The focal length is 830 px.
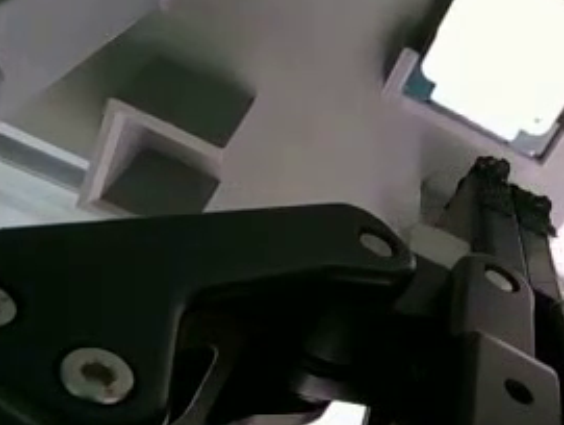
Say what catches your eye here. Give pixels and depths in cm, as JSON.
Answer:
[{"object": "cpu", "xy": [517, 51], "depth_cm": 23.0}]

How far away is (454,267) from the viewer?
12.0 centimetres

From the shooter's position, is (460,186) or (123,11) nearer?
(460,186)

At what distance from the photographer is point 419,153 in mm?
267

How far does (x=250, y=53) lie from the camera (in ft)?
0.864

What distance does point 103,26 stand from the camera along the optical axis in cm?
21.2

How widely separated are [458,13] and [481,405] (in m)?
0.167

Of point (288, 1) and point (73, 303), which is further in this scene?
point (288, 1)

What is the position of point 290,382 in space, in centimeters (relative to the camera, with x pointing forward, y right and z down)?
(10.9, 0.1, 2.2)

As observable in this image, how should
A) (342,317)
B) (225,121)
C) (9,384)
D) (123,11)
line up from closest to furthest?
(9,384) < (342,317) < (123,11) < (225,121)

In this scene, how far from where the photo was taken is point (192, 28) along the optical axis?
0.864ft

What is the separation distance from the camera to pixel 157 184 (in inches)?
10.60

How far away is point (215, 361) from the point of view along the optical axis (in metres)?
0.101

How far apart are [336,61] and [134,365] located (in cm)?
19.2

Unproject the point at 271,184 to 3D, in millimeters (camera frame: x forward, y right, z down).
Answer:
(283, -3, -9)

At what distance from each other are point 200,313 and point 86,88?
0.201 metres

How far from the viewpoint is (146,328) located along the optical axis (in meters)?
0.083
